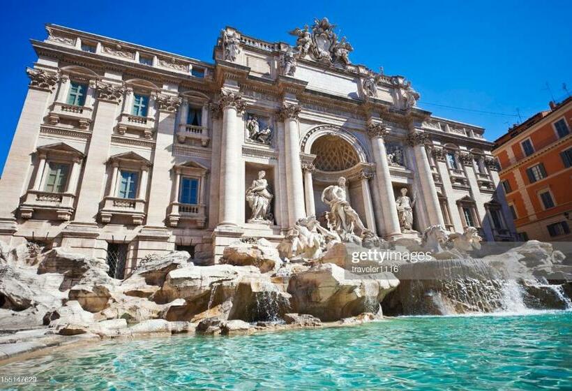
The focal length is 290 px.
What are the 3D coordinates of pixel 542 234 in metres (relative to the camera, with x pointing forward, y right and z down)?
(25.05, 22.04, 3.39)

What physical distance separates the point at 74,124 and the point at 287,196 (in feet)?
36.2

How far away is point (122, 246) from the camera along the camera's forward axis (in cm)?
1315

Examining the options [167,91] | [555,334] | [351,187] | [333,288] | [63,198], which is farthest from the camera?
[351,187]

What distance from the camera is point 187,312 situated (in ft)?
26.2

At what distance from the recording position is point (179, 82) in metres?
16.8

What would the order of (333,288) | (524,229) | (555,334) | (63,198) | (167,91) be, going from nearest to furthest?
(555,334) → (333,288) → (63,198) → (167,91) → (524,229)

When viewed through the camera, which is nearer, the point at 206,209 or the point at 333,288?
the point at 333,288

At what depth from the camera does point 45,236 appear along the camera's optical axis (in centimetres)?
1196

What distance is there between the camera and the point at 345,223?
1478cm

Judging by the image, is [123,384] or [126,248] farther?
[126,248]

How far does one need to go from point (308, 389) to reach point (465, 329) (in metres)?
4.44

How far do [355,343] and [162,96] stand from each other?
52.7 ft

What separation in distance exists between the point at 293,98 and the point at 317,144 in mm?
3442

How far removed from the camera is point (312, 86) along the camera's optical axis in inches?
790

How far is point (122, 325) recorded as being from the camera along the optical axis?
6.43 metres

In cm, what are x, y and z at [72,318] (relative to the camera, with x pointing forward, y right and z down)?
(655, -480, 275)

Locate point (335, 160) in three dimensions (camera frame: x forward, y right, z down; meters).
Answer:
(20.67, 3.49, -2.45)

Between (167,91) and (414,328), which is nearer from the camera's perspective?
(414,328)

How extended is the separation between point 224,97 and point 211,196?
5.58m

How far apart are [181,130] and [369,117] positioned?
12475 mm

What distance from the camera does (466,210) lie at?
22.6 m

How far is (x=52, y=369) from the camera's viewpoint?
363 cm
